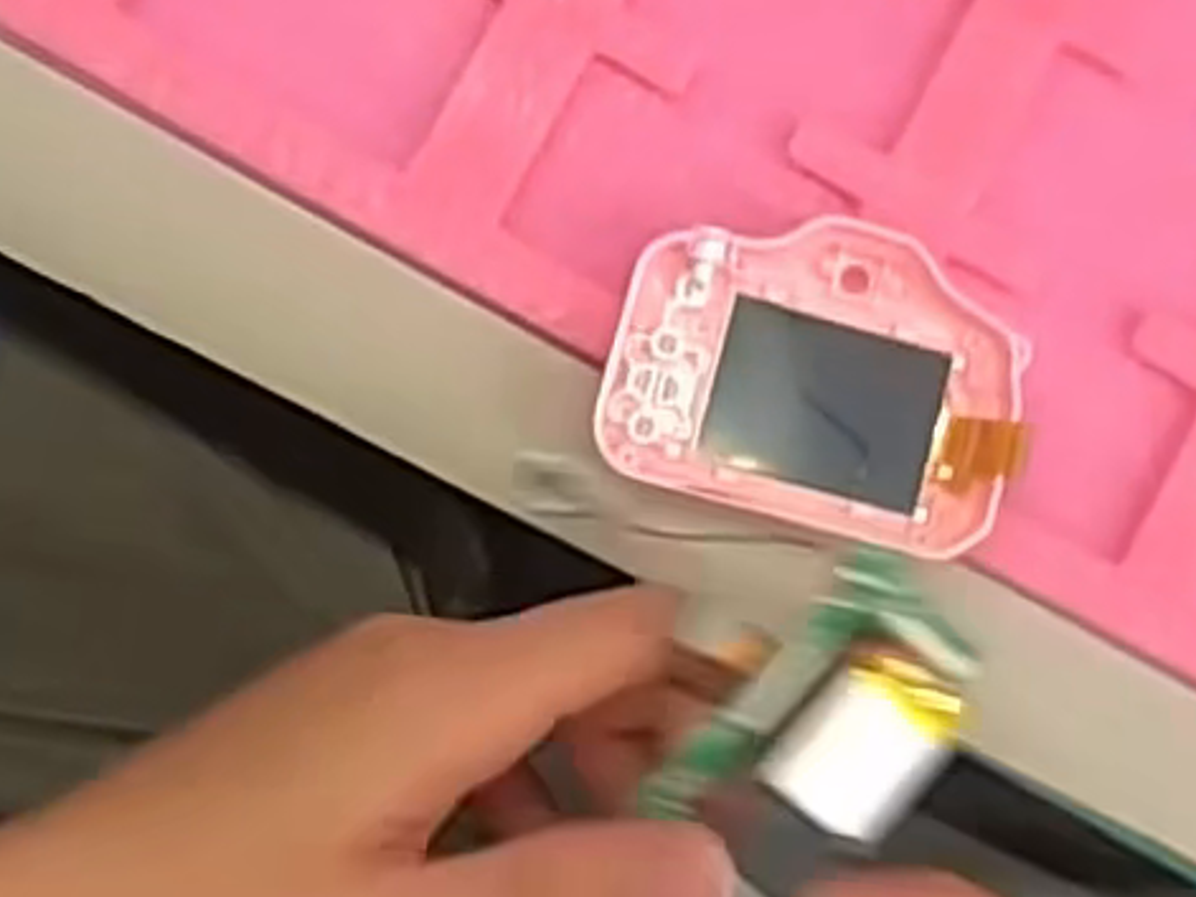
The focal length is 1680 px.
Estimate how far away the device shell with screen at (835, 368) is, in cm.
34.5
